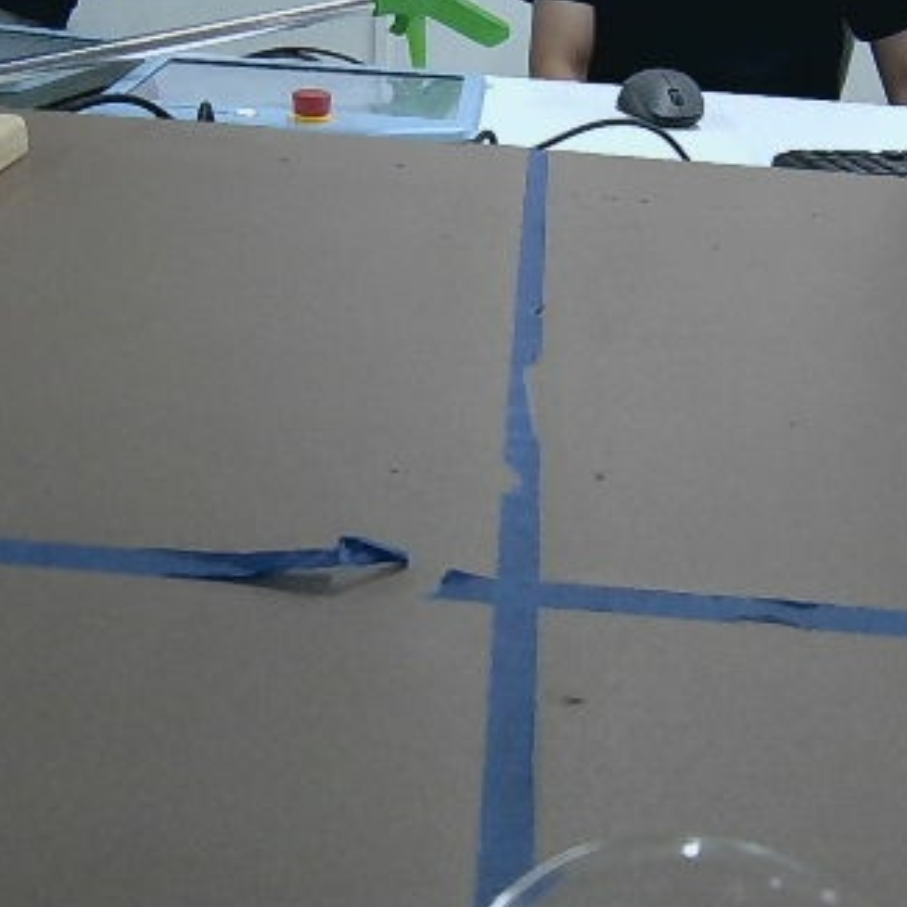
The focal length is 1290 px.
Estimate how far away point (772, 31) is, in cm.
162.3
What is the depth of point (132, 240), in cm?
48.9
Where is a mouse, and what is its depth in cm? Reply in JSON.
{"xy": [660, 98], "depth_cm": 117.3}
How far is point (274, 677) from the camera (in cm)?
26.0
